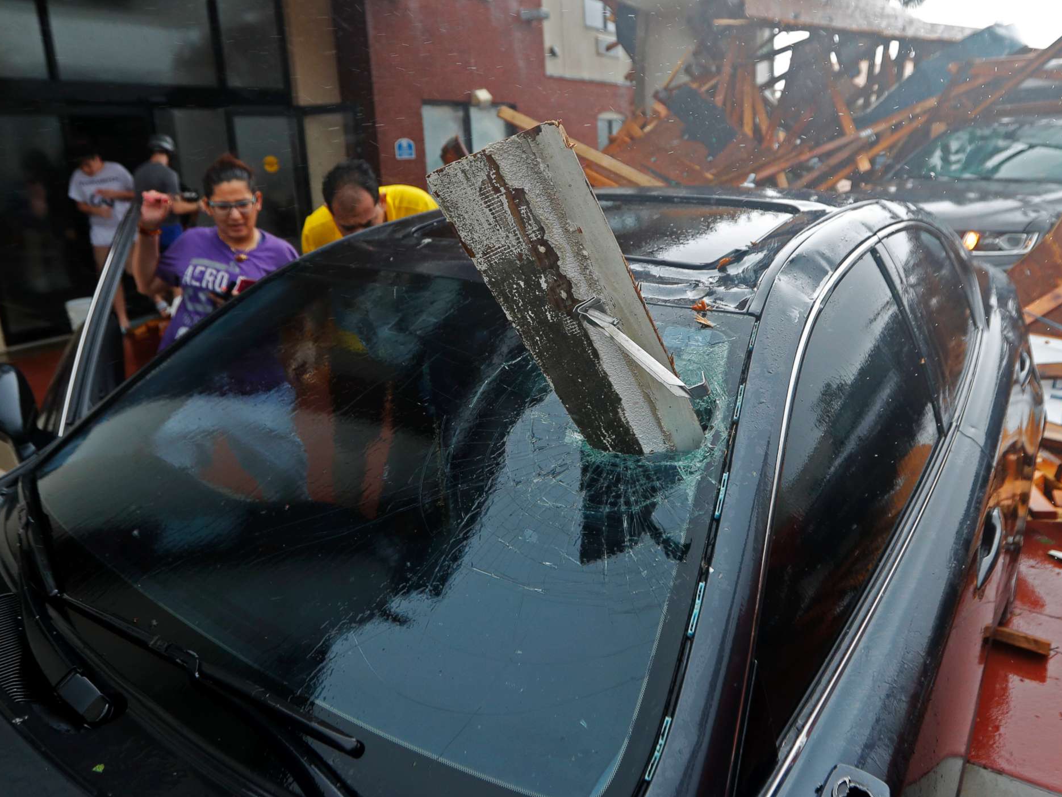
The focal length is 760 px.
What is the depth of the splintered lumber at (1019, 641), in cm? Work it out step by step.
Opposite edges: (988, 631), (1051, 650)
Physical size: about 20.6 cm
Size in the image = sqrt((1051 - 988)^2 + (650 - 631)^2) = 66 px
Distance from the camera = focal length * physical size / size in the image = 760 * 20.6 / 66 = 237.2 cm
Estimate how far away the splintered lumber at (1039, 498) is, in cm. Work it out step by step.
Opposite edges: (1034, 472), (1054, 519)
Physical size: about 22.3 cm
Size in the image = sqrt((1054 - 1034)^2 + (519 - 472)^2) = 51 px
Distance from the camera = focal length * physical size / size in the image = 760 * 22.3 / 51 = 332.3 cm
